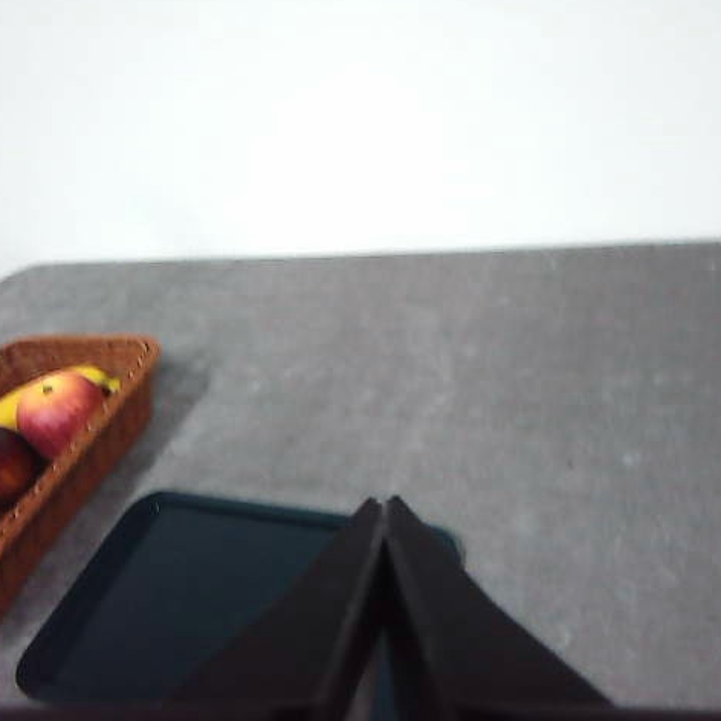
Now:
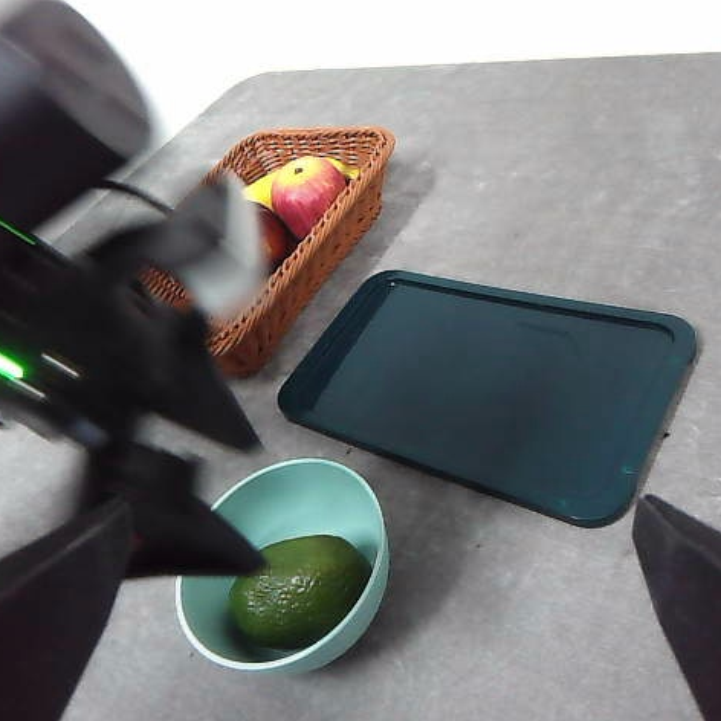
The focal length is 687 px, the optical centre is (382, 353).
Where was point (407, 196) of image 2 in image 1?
[179, 401]
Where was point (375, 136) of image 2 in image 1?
[137, 345]
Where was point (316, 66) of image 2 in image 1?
[93, 258]
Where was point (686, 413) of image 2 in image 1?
hidden
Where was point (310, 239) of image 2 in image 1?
[53, 471]
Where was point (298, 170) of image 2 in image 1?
[48, 389]
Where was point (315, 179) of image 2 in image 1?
[66, 399]
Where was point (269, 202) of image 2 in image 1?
[15, 426]
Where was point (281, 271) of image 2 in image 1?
[14, 515]
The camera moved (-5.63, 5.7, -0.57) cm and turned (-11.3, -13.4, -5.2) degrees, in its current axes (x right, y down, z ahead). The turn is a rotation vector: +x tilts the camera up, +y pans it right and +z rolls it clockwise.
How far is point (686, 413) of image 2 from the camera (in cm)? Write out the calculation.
In image 1: hidden, so can't triangulate
Estimated depth ~ 41.2 cm
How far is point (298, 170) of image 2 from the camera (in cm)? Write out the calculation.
In image 1: (48, 389)
Lens distortion: small
With the camera's turn undone = (48, 389) rotated by (11.3, 13.4, 5.2) degrees = (231, 233)
Parallax in x = 231 - 298 = -67 px
Pixels from centre = 231 - 382 = -151 px
Depth = (focal length * move right - pixels from centre * move ahead) / parallax = (687 * (-5.63) - (-151) * (-0.57)) / (-67) = (-3867.81 - 86.07) / (-67) = -3953.88 / (-67) = 59.0 cm
